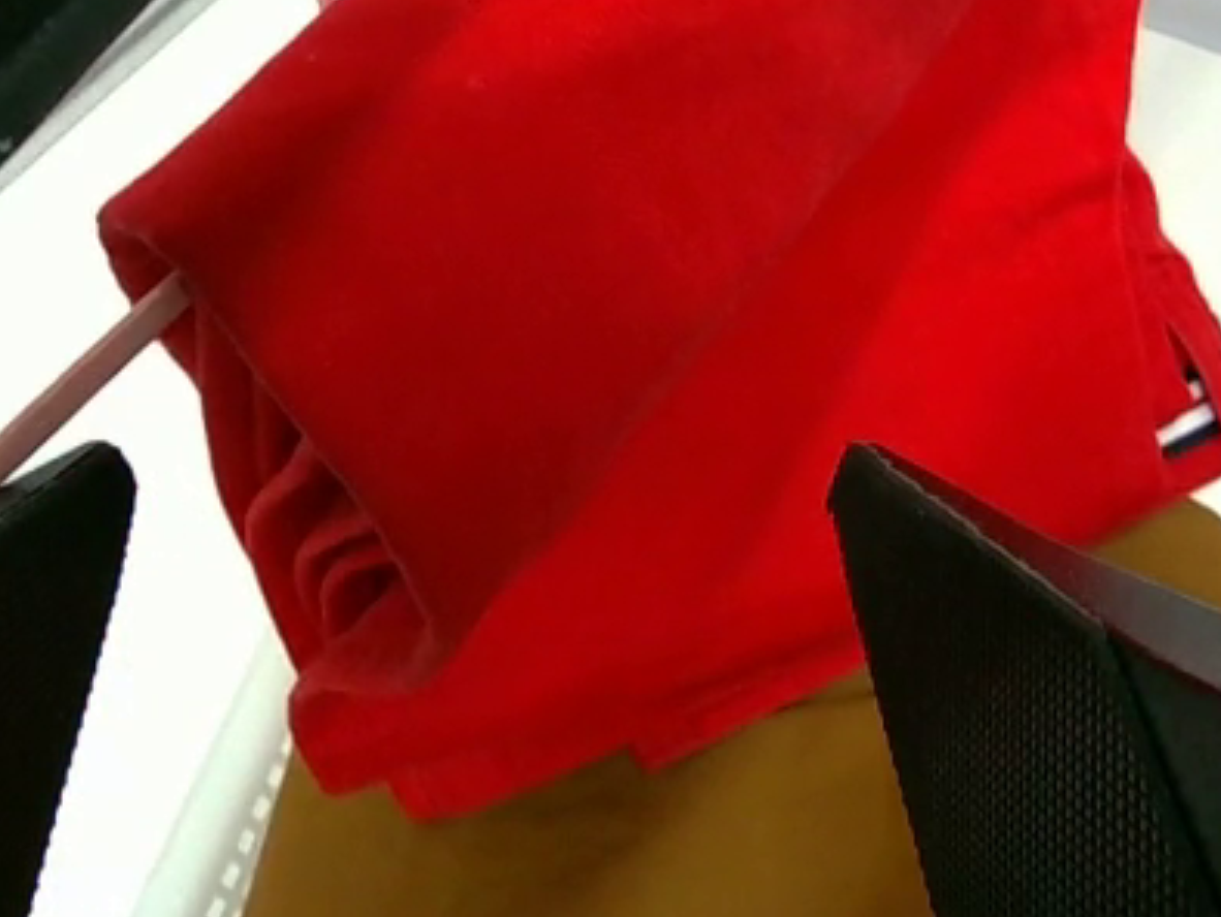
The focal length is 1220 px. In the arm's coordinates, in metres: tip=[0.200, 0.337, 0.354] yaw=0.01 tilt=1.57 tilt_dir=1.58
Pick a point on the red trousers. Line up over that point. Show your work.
Red trousers: at (791, 106)
Where the gripper would land: (484, 467)
Gap right in the image: about 0.048 m
Gap up in the image: about 0.068 m
Image right, in the arm's axes = (cos(yaw), sin(yaw)) = (cos(0.01), sin(0.01)) = (1.000, 0.010)
Image up, in the arm's axes = (-sin(yaw), cos(yaw)) = (-0.010, 1.000)
Move = gap right * image right + gap up * image up = 0.048 * (1.000, 0.010) + 0.068 * (-0.010, 1.000) = (0.047, 0.068) m
Goal = tip + move = (0.200, 0.337) + (0.047, 0.068) = (0.247, 0.405) m
Distance to move = sqrt(0.047^2 + 0.068^2) = 0.083 m
Lined up already (within 0.02 m)? 0.083 >= 0.02, so no
